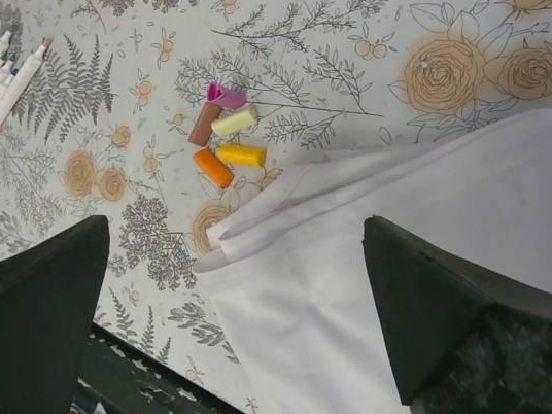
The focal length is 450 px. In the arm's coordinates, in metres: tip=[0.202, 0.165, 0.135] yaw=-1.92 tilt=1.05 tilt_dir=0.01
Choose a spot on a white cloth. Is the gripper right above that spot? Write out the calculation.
White cloth: pixel (520, 195)
Spot straight below the gripper: (341, 215)
Gap right in the image ~ 0.084 m
Gap up in the image ~ 0.010 m
Image right, in the arm's axes = (cos(yaw), sin(yaw)) = (cos(-1.92), sin(-1.92)) = (-0.342, -0.940)
Image up, in the arm's axes = (-sin(yaw), cos(yaw)) = (0.940, -0.342)
Move = gap right * image right + gap up * image up = 0.084 * (-0.342, -0.940) + 0.010 * (0.940, -0.342) = (-0.019, -0.082) m
Target = tip + move = (0.202, 0.165) + (-0.019, -0.082) = (0.183, 0.083) m
Length of the move = sqrt((-0.019)**2 + (-0.082)**2) = 0.084 m
Lined up (within 0.02 m)? 0.084 >= 0.02, so no
